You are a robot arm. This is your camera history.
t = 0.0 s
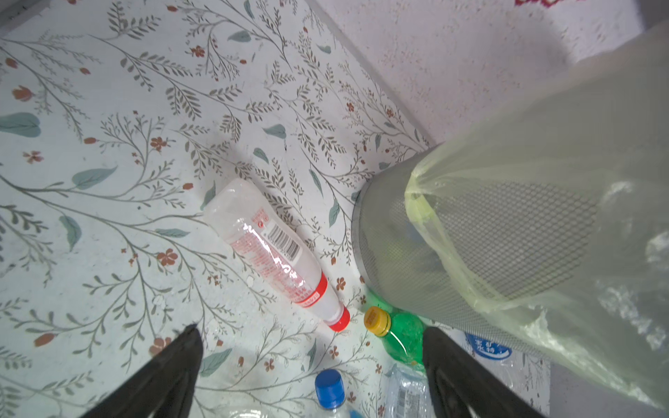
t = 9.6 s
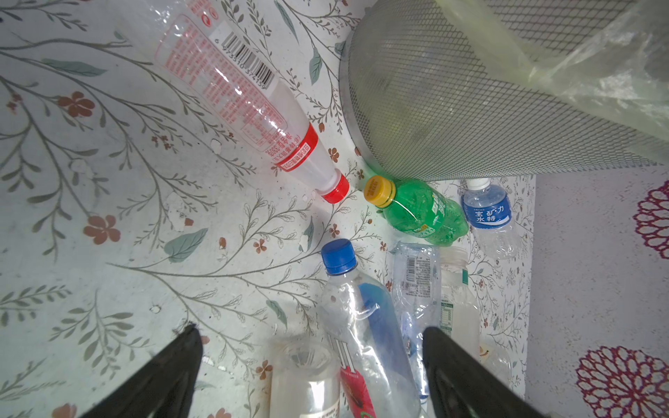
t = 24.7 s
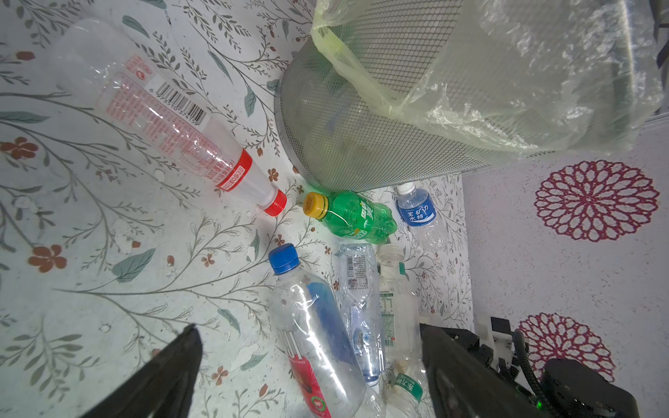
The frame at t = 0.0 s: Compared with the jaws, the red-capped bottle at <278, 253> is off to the left.
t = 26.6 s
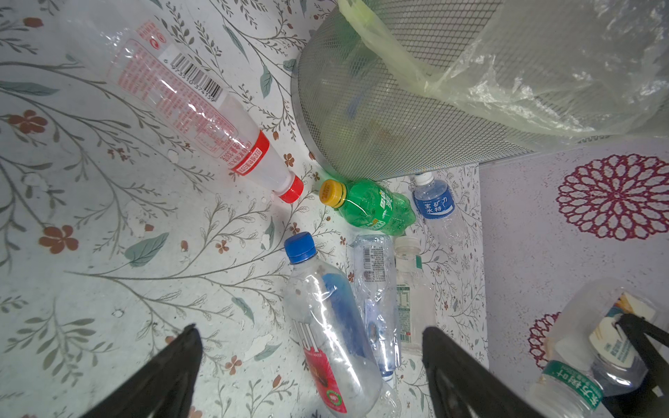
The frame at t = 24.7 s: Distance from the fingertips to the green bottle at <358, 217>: 228 millimetres.
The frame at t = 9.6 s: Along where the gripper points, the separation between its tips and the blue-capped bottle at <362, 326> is 73 millimetres.
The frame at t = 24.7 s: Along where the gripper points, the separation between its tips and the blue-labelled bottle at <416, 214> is 337 millimetres.
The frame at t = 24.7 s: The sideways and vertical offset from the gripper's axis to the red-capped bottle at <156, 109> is 119 millimetres to the left and 71 millimetres up.
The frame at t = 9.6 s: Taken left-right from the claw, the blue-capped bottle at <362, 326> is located 37 millimetres to the right.
